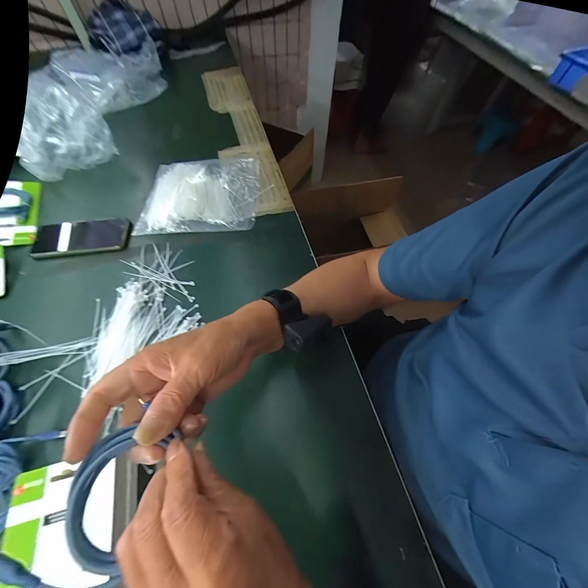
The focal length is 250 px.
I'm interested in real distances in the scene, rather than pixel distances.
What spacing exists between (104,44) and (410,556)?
136.8 cm

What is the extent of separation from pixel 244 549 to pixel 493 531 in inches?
7.40

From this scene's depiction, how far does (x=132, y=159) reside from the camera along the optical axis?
687 millimetres

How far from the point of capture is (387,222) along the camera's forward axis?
1171mm

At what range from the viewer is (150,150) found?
0.679 metres

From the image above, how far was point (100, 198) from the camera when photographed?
61.1 cm

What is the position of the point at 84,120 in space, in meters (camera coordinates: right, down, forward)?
(-0.451, -0.374, 0.543)

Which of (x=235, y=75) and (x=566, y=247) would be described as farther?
(x=235, y=75)

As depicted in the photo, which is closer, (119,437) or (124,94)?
(119,437)

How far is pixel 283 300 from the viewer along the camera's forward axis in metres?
0.293

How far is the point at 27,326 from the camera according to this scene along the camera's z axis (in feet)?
1.296

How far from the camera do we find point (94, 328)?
1.286 feet

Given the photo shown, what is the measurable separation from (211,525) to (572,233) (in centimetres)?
29.1

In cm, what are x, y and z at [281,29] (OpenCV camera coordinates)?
(-4.9, -103.0, 98.6)

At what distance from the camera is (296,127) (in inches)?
53.98

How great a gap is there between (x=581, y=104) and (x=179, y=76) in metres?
1.372

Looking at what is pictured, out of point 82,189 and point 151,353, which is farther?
point 82,189

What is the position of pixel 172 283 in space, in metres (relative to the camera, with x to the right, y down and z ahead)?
(-0.203, -0.017, 0.424)

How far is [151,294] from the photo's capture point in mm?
412

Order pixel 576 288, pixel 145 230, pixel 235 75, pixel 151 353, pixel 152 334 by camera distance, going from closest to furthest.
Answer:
pixel 576 288 → pixel 151 353 → pixel 152 334 → pixel 145 230 → pixel 235 75

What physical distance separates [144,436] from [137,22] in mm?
1162

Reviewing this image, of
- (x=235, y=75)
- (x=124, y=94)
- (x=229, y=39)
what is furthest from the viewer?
(x=229, y=39)

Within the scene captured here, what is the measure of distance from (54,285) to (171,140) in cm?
46.4
